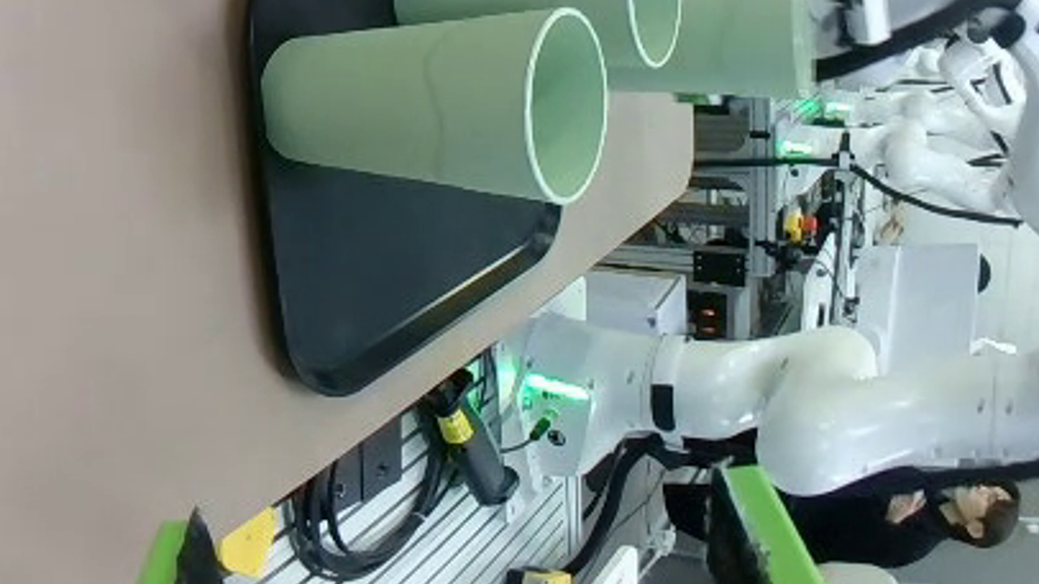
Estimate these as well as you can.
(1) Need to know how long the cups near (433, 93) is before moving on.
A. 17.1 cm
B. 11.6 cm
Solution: A
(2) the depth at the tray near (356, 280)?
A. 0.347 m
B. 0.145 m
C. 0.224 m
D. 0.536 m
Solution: D
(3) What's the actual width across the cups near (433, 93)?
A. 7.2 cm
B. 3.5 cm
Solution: A
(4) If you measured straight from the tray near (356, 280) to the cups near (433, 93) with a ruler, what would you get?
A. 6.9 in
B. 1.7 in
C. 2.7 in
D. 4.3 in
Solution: A
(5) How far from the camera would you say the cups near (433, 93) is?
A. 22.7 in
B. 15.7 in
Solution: B
